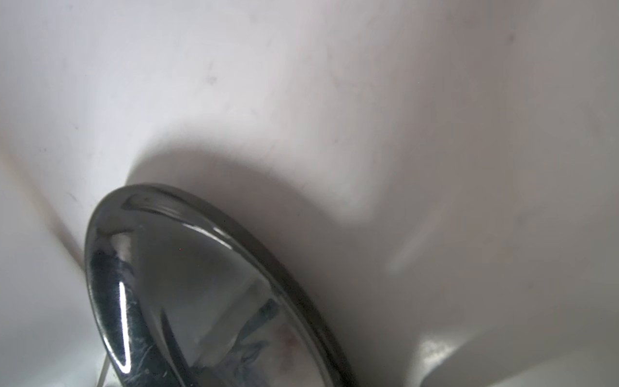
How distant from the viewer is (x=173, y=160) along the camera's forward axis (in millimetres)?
115

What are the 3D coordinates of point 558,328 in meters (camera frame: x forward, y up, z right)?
(0.061, -0.027, 0.053)

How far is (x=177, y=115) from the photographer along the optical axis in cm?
10.6

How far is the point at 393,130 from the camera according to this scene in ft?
0.231

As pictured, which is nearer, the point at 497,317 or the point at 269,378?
the point at 497,317

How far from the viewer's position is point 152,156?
0.397 feet

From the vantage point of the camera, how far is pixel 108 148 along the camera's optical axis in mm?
137

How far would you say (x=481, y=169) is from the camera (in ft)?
0.203

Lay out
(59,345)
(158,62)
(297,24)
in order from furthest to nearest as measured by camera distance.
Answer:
1. (59,345)
2. (158,62)
3. (297,24)

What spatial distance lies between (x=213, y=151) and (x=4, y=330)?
0.150 m

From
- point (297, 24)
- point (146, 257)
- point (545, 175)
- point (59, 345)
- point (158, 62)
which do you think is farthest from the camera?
point (59, 345)

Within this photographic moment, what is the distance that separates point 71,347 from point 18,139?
10.3 centimetres

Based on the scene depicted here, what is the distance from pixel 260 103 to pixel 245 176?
0.021m

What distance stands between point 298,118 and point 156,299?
0.102 meters

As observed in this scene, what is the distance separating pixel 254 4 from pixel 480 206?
66 mm

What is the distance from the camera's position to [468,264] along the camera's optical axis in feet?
0.227

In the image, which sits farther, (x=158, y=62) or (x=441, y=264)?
(x=158, y=62)

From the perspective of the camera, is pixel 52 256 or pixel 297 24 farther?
pixel 52 256

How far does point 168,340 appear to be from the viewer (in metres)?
0.147

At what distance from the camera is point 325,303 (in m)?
0.100

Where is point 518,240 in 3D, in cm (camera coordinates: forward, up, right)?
(6.1, -0.9, 4.3)

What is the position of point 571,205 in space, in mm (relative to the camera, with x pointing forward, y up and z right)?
(54, -2, 48)

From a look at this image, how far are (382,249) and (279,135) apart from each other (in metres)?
0.038
